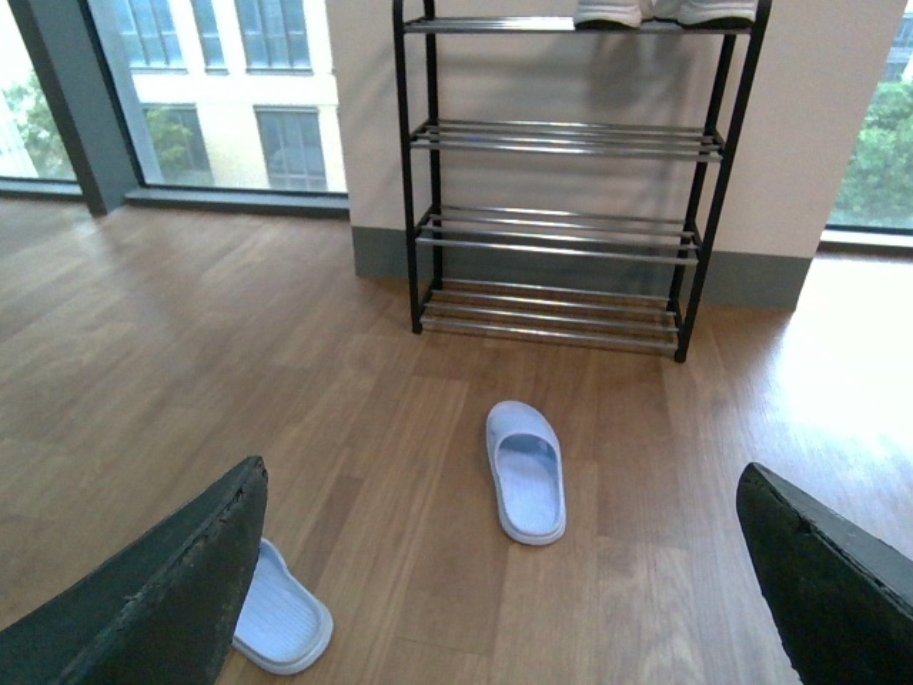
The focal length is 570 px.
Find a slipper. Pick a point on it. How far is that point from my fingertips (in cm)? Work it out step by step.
Where the fingertips would meet: pixel (501, 477), depth: about 10.0 cm
Slipper: pixel (527, 473), depth: about 80.5 cm
Ahead = object depth - fingertip depth = 80.5 - 10.0 = 70.5 cm
Right of the fingertips: about 9.2 cm
Down from the fingertips: about 15.3 cm
Distance = sqrt(ahead^2 + right^2 + down^2) = sqrt(70.5^2 + 9.2^2 + 15.3^2) = 72.7 cm
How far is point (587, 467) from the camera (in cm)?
84.2
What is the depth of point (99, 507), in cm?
79.9
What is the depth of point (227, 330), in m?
1.164
